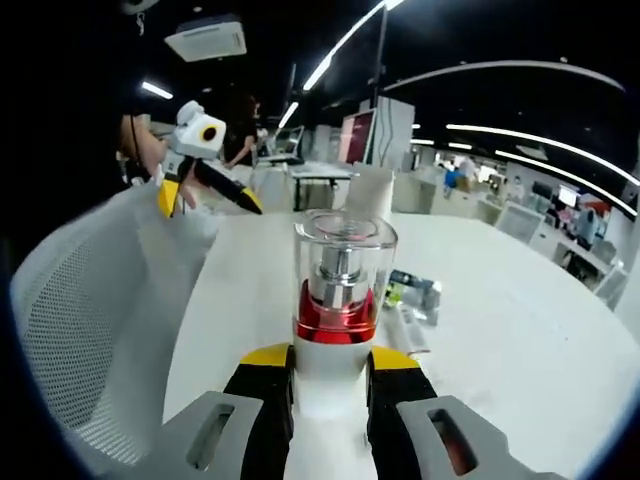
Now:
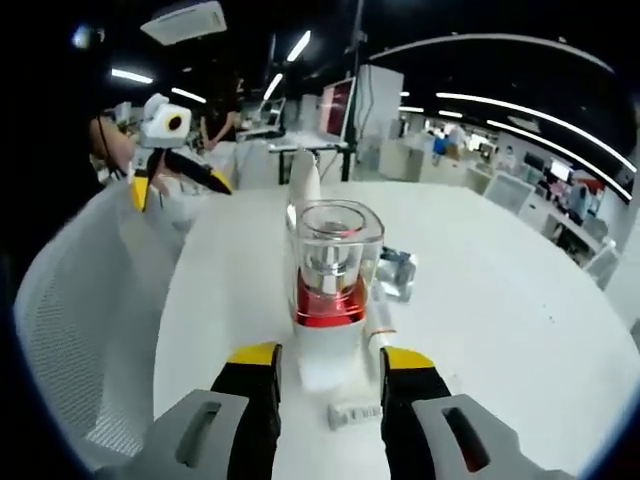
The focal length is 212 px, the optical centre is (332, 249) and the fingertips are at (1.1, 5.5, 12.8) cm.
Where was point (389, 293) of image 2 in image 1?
[417, 317]
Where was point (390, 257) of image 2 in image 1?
[414, 283]
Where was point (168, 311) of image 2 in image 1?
[187, 324]
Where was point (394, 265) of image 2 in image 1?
[419, 291]
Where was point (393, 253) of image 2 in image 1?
[416, 280]
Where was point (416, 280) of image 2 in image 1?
[440, 306]
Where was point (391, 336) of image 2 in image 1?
[425, 355]
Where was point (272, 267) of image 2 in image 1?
[286, 292]
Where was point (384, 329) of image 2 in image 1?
[416, 349]
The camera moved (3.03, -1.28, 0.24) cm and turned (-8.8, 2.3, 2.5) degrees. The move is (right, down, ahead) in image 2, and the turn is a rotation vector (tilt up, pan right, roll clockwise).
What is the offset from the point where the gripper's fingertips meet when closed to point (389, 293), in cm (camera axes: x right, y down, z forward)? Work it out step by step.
Match in image 1: (417, 317)
Lens distortion: too large to triangulate
Depth ≈ 28.0 cm
Right of the camera ≈ 7.8 cm
Down from the camera ≈ 6.1 cm
Offset = (right, down, depth) − fingertips = (7.8, 6.1, 28.0) − (1.1, 5.5, 12.8) = (6.7, 0.6, 15.2) cm
Would the fingertips close on that exact spot? no
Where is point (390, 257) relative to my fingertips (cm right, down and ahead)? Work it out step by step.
Match in image 1: (414, 283)
Lens distortion: too large to triangulate
Depth ≈ 34.5 cm
Right of the camera ≈ 9.6 cm
Down from the camera ≈ 1.3 cm
Offset = (right, down, depth) − fingertips = (9.6, 1.3, 34.5) − (1.1, 5.5, 12.8) = (8.5, -4.2, 21.7) cm
Would the fingertips close on that exact spot? no
